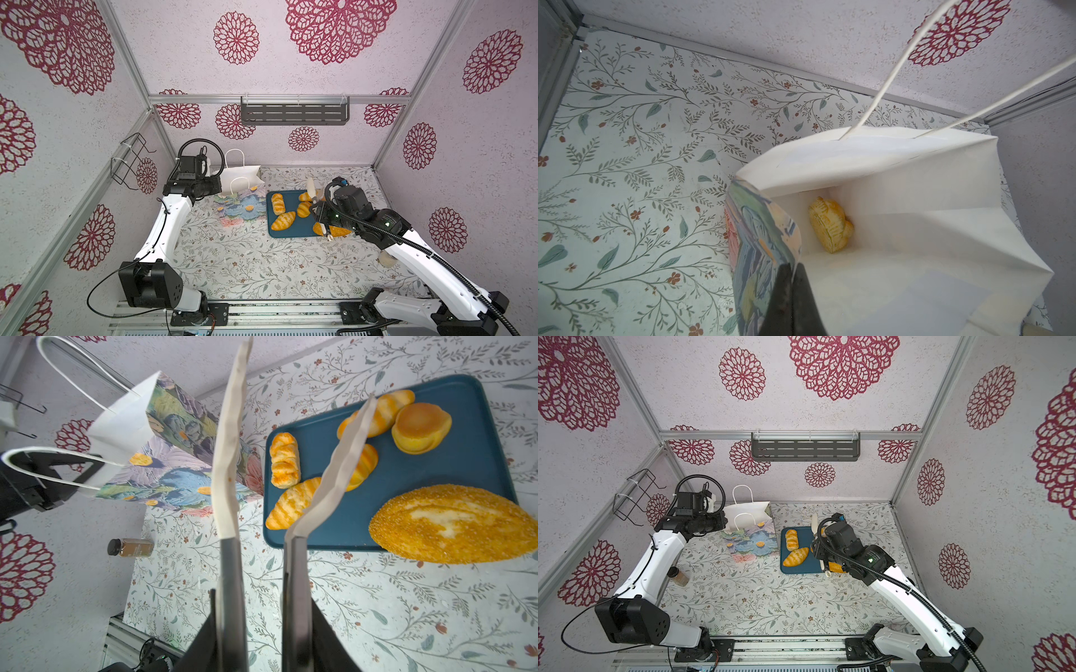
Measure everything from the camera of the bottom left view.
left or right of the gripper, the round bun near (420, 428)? right
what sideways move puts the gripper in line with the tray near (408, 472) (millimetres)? right 240 millimetres
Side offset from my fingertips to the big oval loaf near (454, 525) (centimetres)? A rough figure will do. right 23 centimetres
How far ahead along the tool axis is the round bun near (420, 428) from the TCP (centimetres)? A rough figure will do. approximately 22 centimetres
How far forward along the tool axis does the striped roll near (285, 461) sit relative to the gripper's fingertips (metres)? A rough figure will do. approximately 0.32 metres
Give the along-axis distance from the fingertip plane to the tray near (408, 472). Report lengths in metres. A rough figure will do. approximately 0.24 metres
